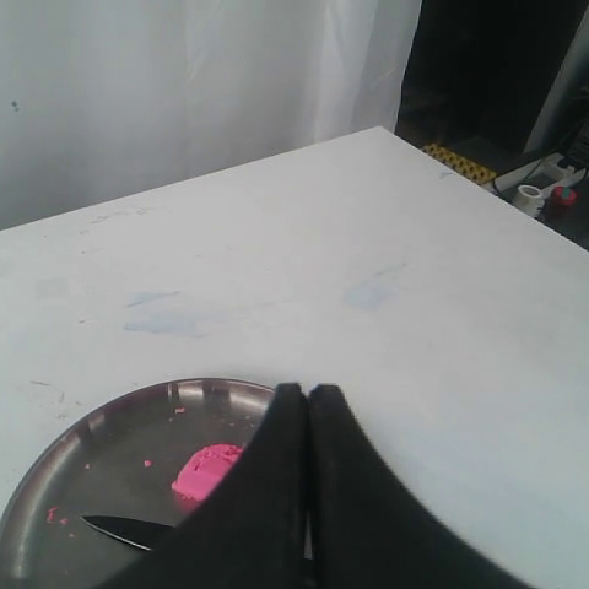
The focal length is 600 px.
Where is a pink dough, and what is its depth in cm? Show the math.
Pixel: (210, 463)
Endpoints: (184, 496), (225, 444)
Apparent size = √((225 − 184)² + (496 − 444)²) = 66 px
Real size ≈ 4.6 cm
Depth = focal length × real size ÷ apparent size = 600 × 4.6 ÷ 66 = 41.8 cm
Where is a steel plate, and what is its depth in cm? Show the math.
Pixel: (114, 465)
Endpoints: (77, 423), (156, 520)
Apparent size = √((156 − 77)² + (520 − 423)²) = 125 px
Real size ≈ 9.5 cm
Depth = focal length × real size ÷ apparent size = 600 × 9.5 ÷ 125 = 45.6 cm
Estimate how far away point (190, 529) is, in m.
0.07
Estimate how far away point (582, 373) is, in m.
0.60
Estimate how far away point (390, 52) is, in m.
1.02
